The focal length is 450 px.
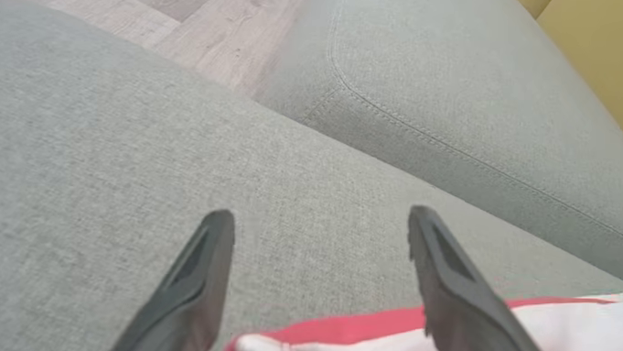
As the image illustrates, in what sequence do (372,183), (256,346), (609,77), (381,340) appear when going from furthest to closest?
(609,77) > (372,183) > (381,340) > (256,346)

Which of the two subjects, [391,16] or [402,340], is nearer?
[402,340]

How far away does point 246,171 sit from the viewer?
21.9 cm

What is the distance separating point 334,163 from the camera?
10.35 inches

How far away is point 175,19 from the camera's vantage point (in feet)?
3.472

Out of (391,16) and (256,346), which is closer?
(256,346)

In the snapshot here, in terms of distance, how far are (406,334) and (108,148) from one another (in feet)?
0.469

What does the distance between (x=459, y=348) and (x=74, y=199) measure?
0.144m

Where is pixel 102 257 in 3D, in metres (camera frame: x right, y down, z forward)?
(-0.070, 0.028, 0.151)

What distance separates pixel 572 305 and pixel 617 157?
44.2 cm

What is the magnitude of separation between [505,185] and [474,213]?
0.170 metres

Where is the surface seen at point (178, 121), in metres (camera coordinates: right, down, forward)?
(-0.067, -0.027, 0.229)

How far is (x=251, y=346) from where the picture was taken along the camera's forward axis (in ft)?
0.446

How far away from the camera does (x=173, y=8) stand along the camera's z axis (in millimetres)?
1094

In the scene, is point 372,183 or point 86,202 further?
point 372,183

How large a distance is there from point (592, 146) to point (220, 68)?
73.8 centimetres

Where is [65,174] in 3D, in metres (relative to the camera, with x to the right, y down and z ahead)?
(-0.094, 0.000, 0.171)

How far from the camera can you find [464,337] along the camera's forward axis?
0.075 meters

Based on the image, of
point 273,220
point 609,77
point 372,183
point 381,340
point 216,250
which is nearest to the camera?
point 216,250

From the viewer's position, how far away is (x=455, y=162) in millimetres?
438

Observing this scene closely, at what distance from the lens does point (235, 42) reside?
111.1 cm

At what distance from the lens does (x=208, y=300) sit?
3.26 inches

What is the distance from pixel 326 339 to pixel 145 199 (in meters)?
0.089
